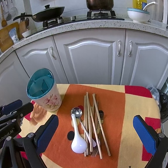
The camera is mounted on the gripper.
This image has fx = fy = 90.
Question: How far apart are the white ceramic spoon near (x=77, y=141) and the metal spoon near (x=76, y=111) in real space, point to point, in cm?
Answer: 11.1 cm

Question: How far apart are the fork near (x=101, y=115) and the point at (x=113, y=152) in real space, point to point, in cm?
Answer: 13.7 cm

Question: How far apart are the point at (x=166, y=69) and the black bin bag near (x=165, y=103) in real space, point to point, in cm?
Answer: 29.2 cm

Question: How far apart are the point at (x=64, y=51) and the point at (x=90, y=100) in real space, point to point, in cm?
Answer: 39.6 cm

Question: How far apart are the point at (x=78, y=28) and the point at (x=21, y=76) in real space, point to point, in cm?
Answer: 70.0 cm

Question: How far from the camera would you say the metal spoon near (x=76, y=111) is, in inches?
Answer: 12.5 in

